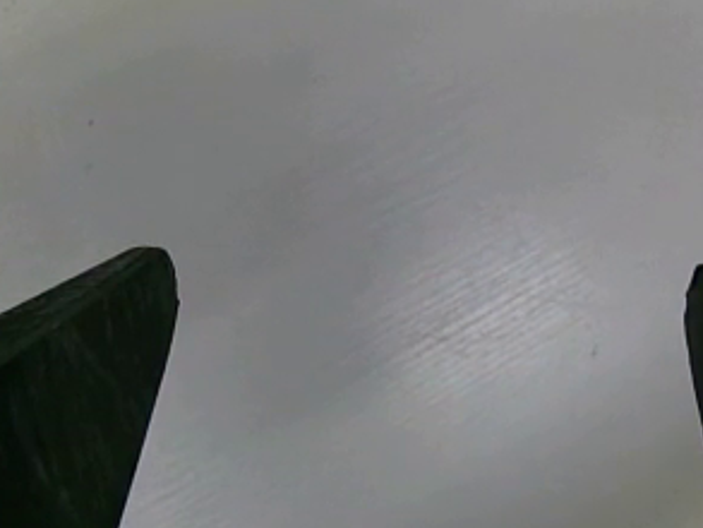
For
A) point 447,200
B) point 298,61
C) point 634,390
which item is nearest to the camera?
point 298,61

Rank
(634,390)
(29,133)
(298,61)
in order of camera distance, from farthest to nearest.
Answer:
(634,390) → (298,61) → (29,133)

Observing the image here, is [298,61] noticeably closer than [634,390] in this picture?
Yes

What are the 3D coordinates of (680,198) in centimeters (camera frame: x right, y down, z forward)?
(14.1, -2.8, 39.0)

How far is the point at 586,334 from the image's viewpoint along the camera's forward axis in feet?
1.25

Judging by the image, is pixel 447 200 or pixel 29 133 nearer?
pixel 29 133

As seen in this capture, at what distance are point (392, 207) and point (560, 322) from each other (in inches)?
3.45

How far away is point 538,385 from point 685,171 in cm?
11.1

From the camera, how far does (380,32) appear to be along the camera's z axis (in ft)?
1.09

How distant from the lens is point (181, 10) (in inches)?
12.18

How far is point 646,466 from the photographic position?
401mm

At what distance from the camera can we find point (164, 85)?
311 millimetres

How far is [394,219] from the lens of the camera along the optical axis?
0.34 metres

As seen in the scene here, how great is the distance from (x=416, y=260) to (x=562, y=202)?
0.07 m

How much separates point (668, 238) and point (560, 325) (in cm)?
6.3

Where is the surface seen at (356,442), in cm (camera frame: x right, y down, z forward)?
(0.3, 6.4, 35.2)

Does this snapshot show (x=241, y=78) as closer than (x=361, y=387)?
Yes

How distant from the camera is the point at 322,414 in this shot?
34.6cm

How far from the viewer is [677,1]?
0.38 meters

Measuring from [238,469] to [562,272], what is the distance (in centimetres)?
14.4

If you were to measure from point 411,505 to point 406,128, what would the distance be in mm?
141

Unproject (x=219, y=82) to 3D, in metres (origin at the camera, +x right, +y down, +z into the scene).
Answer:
(-0.043, -0.061, 0.317)

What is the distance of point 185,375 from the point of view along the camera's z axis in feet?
1.07
